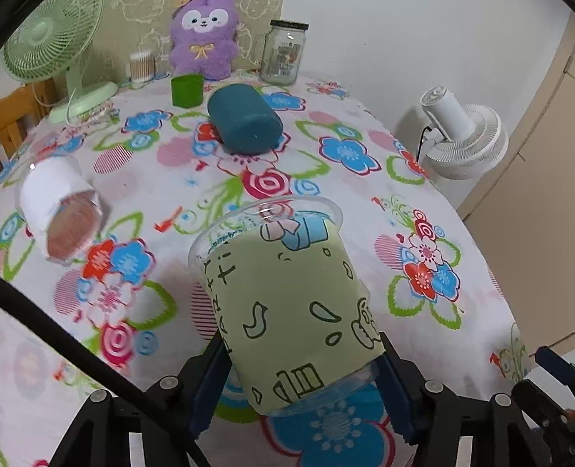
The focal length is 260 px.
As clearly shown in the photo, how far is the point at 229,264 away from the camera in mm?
85

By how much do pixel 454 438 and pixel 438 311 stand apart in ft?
0.542

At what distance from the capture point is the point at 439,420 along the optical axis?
46 millimetres

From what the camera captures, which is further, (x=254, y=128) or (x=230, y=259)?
(x=254, y=128)

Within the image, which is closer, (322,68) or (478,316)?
(478,316)

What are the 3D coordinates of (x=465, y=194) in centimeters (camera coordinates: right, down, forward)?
(88.6, -22.9, 105.4)

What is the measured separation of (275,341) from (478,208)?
1325mm

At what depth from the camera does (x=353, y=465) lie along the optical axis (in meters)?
0.099

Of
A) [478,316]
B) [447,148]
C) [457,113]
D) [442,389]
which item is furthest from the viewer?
[447,148]

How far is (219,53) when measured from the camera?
401mm

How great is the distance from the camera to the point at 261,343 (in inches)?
2.91

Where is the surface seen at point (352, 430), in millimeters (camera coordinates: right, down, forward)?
(38, 116, 115)

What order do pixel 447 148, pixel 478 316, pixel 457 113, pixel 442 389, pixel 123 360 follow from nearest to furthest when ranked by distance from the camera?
pixel 442 389, pixel 123 360, pixel 478 316, pixel 457 113, pixel 447 148

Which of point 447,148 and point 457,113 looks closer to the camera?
point 457,113

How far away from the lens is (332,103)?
1.410 ft

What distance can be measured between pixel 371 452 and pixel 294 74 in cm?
55.8

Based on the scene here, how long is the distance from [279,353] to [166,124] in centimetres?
33.8

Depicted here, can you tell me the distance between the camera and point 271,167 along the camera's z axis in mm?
259

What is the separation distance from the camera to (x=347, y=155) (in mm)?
303

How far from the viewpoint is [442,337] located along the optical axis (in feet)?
0.538

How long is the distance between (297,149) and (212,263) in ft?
0.767

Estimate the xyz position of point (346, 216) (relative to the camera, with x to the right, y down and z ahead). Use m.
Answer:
(0.054, -0.016, 0.229)

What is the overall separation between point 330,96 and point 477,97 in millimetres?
670
